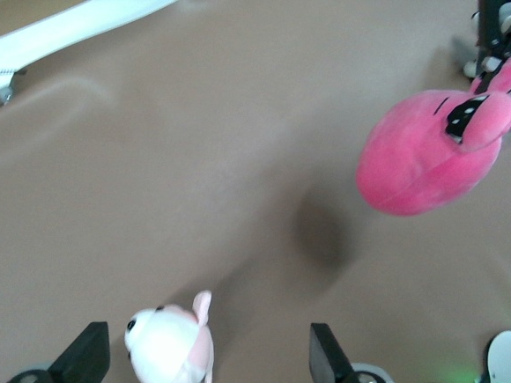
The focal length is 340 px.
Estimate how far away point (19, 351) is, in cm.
49.4
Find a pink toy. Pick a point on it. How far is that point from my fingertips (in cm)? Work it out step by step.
Where the fingertips would meet: pixel (209, 344), depth ≈ 16.4 cm
Pink toy: pixel (435, 144), depth ≈ 36.5 cm
Forward = object depth − fingertip depth = 36.5 − 16.4 = 20.1 cm
Right of the fingertips ≈ 23.1 cm
Down from the fingertips ≈ -13.8 cm
Distance = √(forward² + right² + down²) = √(20.1² + 23.1² + (-13.8)²) = 33.6 cm
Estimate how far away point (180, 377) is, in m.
0.395
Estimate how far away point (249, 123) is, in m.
0.677
